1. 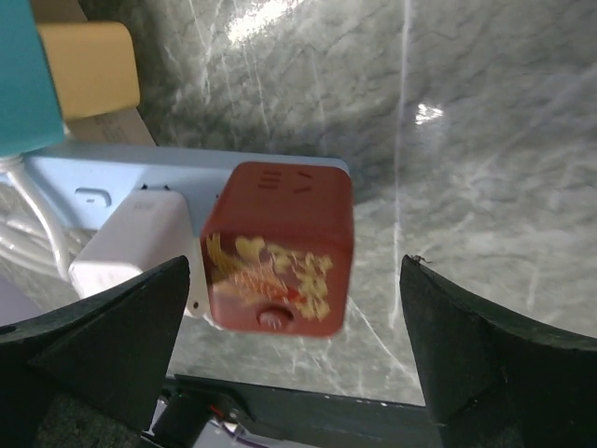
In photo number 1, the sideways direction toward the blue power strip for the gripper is left.
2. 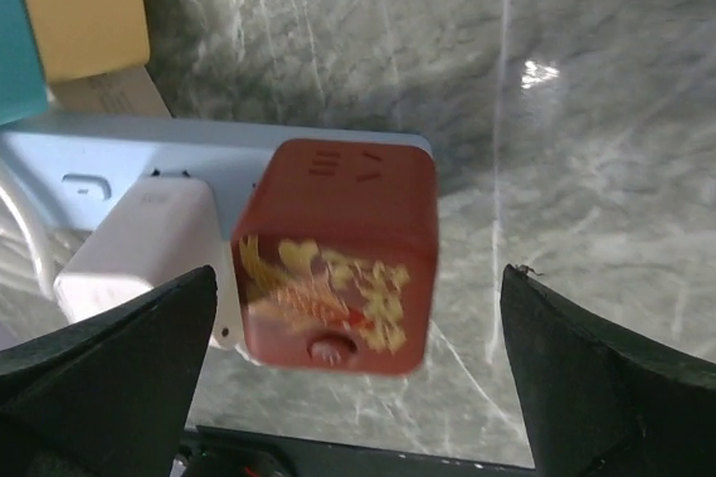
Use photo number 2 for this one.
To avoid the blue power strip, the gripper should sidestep right.
